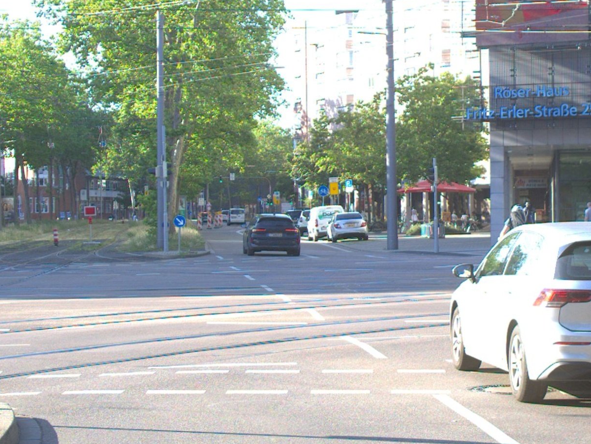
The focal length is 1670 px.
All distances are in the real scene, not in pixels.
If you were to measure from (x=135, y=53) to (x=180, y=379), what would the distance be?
52252mm

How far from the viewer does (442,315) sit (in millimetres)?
24697

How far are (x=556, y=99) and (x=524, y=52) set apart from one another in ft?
7.50

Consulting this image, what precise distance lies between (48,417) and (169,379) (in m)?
3.01

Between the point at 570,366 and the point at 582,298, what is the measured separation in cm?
51

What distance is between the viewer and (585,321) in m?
12.5

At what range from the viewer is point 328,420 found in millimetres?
12452

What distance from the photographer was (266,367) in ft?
54.5

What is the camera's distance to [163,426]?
470 inches

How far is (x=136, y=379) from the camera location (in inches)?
615

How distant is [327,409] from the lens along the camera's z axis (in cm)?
1313

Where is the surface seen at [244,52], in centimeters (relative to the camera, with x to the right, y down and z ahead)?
(-235, -772, 7682)

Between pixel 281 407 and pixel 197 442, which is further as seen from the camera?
pixel 281 407

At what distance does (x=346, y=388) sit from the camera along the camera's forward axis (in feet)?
48.2

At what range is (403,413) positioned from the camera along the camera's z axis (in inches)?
509

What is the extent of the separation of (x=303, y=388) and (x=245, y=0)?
5809cm

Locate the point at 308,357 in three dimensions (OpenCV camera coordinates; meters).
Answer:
(0.14, 1.43, 17.74)

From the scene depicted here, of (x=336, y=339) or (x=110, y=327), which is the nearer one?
(x=336, y=339)

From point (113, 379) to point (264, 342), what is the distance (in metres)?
4.58

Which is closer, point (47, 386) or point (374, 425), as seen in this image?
point (374, 425)

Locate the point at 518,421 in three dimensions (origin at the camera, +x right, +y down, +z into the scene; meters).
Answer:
(1.65, 1.46, 12.35)

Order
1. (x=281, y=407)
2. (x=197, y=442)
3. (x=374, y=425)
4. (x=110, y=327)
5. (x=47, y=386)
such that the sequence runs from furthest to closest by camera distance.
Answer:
(x=110, y=327) > (x=47, y=386) > (x=281, y=407) > (x=374, y=425) > (x=197, y=442)

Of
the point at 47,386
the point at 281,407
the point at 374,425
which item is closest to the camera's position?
the point at 374,425
